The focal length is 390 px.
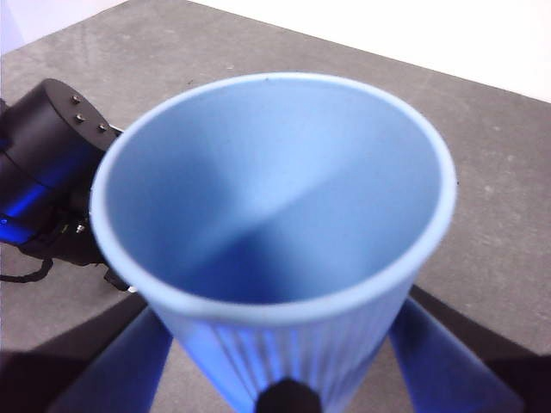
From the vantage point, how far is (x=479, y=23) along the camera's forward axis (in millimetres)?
636

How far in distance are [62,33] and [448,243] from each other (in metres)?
0.805

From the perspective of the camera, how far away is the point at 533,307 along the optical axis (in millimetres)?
400

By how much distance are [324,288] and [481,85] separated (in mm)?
686

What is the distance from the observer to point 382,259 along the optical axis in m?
0.107

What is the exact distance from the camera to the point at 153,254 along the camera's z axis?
97mm

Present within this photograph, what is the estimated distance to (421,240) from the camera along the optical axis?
6.5 centimetres

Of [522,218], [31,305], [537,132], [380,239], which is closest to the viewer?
[380,239]

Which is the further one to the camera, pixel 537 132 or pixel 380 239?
pixel 537 132

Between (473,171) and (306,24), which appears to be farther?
(306,24)

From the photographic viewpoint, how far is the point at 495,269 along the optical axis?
430mm

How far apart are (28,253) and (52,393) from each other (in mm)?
266

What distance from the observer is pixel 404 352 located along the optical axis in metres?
0.113

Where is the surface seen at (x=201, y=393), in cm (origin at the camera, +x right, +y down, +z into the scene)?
(-7.0, 16.3, 33.7)

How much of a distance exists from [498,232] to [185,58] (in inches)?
23.35

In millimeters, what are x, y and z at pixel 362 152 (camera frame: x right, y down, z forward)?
(22, -14, 104)

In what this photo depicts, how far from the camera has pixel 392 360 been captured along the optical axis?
362 millimetres
